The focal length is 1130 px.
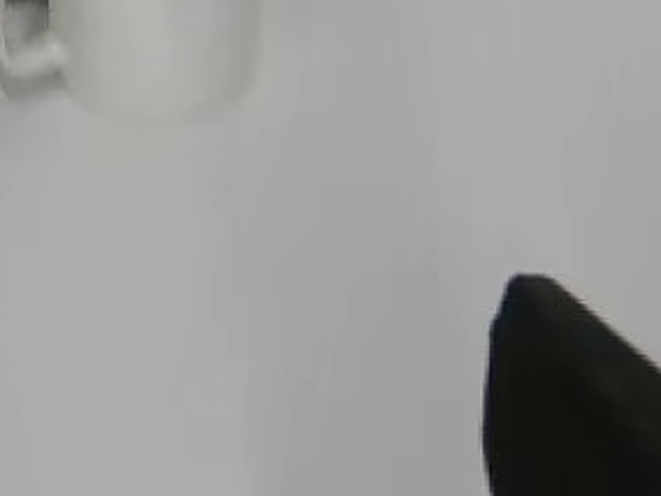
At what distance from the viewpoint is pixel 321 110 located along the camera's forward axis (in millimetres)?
476

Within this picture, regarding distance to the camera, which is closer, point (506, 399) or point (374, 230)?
point (506, 399)

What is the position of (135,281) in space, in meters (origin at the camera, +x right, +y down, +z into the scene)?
(-0.070, 0.012, 0.406)

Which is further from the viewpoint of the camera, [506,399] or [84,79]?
[84,79]

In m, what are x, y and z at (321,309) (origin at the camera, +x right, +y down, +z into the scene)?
(-0.003, 0.021, 0.400)

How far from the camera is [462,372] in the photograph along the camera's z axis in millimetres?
385

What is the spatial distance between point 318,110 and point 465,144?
0.063 meters

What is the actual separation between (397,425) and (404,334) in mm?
36

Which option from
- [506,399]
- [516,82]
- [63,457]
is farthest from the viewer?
[516,82]

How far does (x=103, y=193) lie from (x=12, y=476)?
0.410ft

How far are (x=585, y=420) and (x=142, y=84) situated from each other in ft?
1.209

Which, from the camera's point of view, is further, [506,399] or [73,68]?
[73,68]

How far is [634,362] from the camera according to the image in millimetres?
102

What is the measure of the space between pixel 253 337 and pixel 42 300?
7.6cm

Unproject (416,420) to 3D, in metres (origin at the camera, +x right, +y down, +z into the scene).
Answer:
(0.027, 0.054, 0.371)

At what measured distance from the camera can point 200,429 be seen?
36.4cm

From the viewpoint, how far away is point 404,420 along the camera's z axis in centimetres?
37.0

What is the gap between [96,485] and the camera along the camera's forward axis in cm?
34.9

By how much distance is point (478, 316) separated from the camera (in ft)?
1.319

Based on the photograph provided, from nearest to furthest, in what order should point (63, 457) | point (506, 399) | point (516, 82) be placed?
point (506, 399), point (63, 457), point (516, 82)

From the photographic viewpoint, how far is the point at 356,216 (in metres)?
0.432

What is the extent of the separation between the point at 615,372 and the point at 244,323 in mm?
300

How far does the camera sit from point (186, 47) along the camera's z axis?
1.440ft
